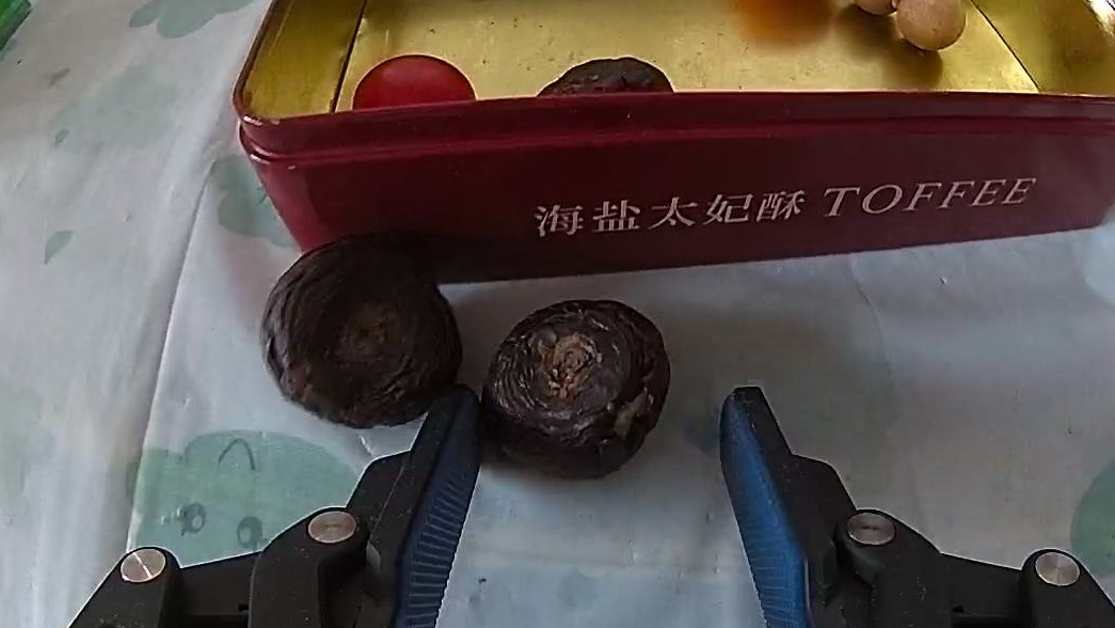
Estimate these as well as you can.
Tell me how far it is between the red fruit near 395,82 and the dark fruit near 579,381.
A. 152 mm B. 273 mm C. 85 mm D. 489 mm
C
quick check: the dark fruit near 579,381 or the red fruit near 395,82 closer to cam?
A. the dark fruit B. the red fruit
A
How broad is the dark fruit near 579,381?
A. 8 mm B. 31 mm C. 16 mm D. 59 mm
B
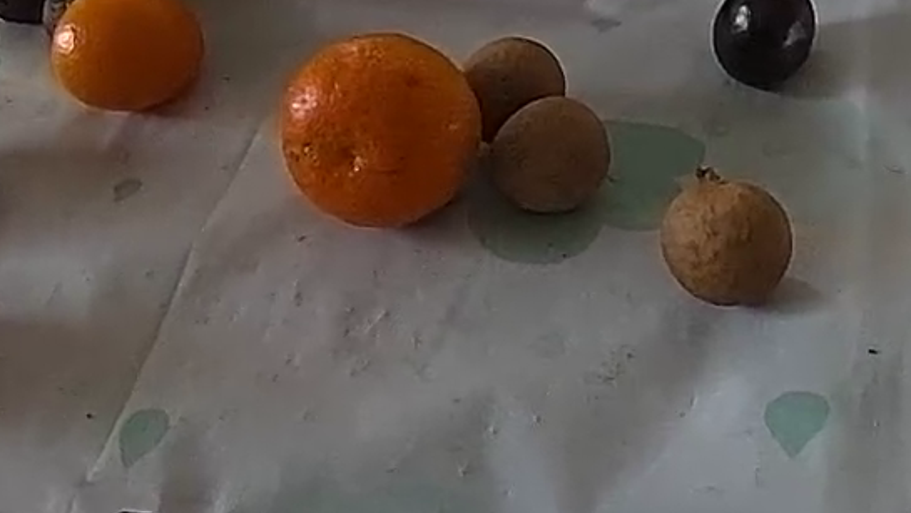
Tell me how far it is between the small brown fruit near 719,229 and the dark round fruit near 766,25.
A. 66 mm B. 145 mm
A
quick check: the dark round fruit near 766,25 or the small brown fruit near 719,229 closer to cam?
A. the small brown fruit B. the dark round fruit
A
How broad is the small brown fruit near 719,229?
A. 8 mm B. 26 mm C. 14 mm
B
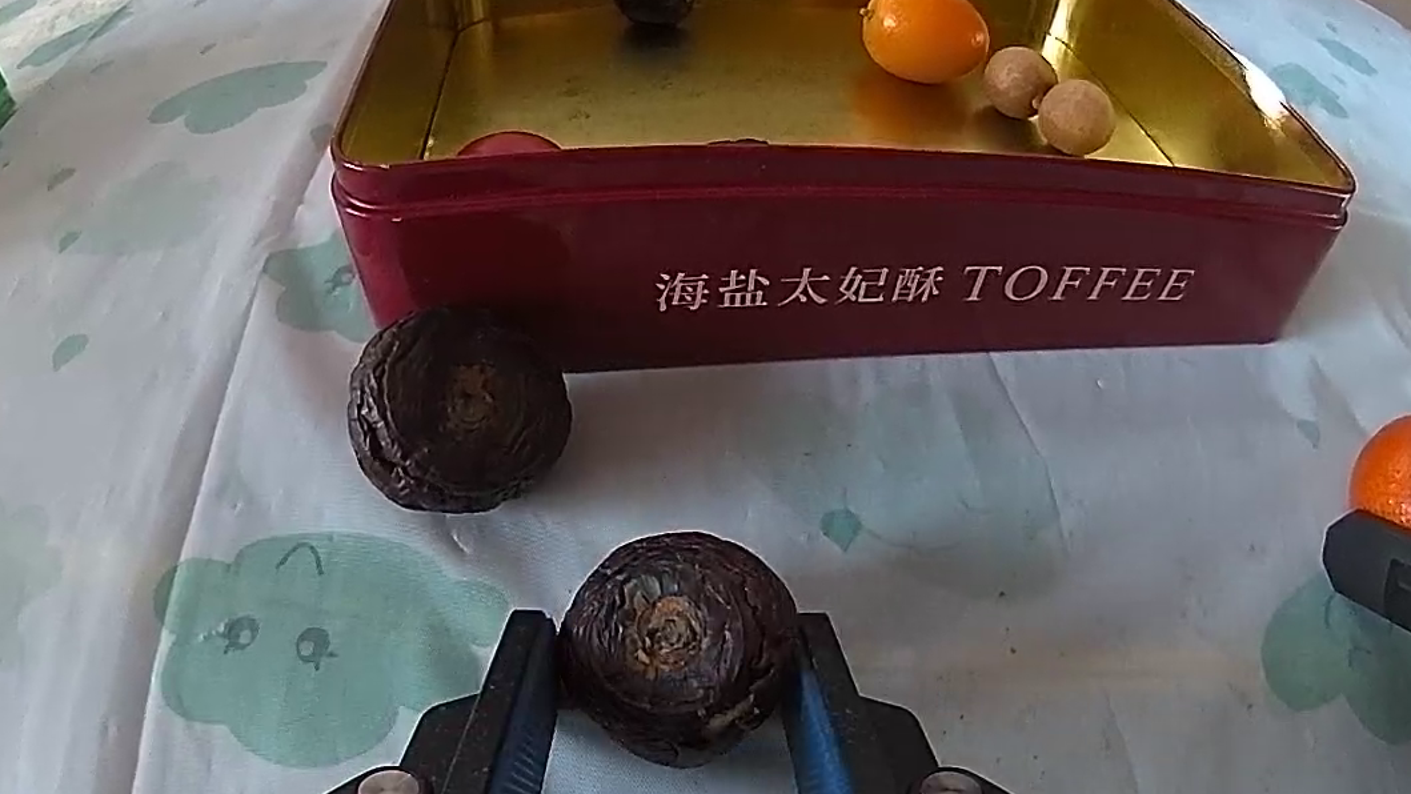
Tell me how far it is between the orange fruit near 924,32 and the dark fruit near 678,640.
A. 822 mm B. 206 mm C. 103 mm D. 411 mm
B
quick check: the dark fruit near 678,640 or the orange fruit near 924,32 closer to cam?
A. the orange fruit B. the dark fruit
B
